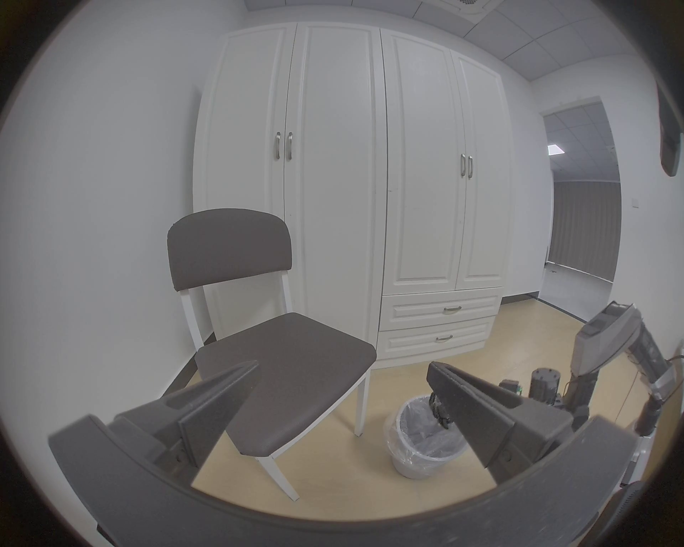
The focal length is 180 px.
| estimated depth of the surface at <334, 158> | 63 centimeters |
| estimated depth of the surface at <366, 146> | 63 centimeters |
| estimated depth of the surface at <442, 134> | 63 centimeters |
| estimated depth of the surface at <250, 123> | 55 centimeters |
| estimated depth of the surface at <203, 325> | 94 centimeters |
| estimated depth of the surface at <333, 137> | 61 centimeters |
